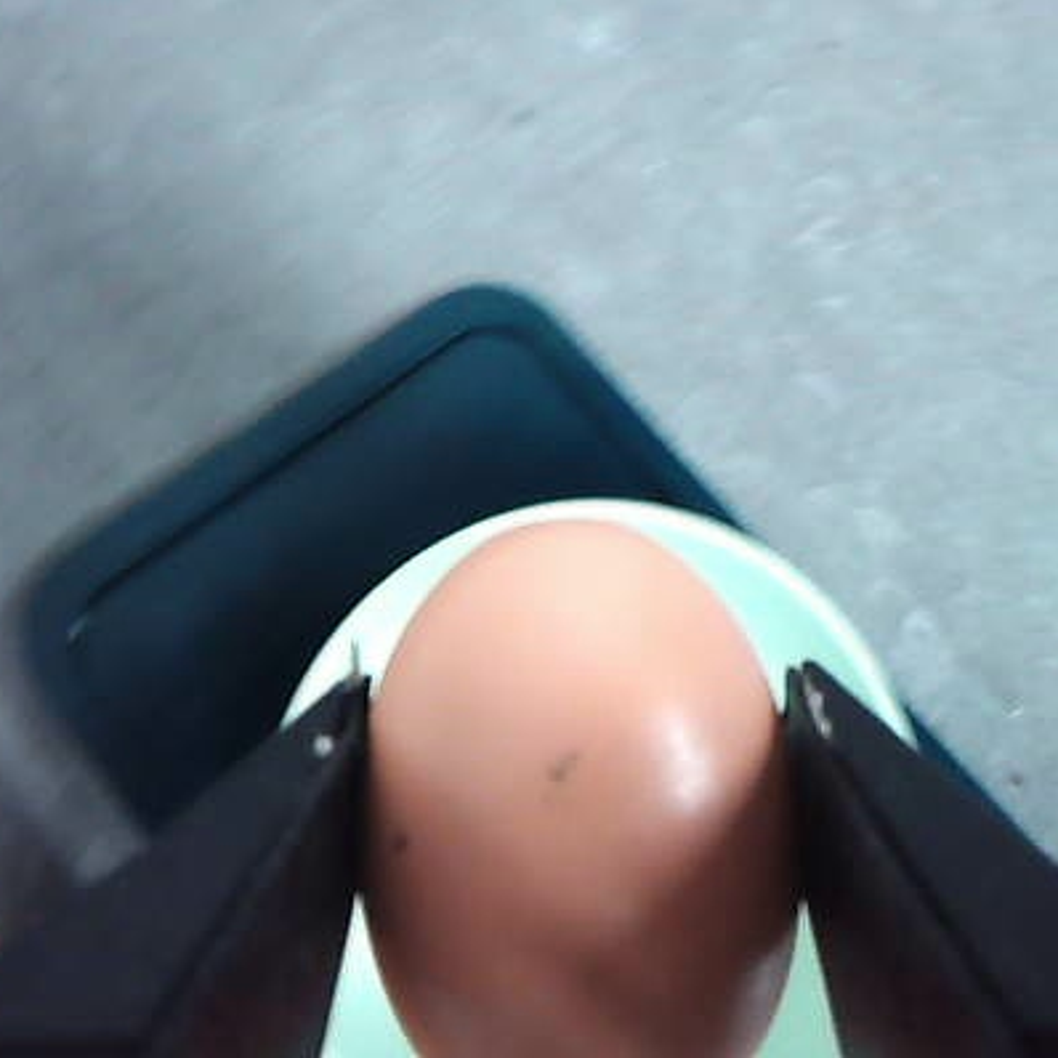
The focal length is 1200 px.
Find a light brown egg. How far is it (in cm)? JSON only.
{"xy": [583, 873], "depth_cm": 9.5}
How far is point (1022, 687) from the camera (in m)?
0.336
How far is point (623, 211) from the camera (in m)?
0.377
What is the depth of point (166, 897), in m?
0.084
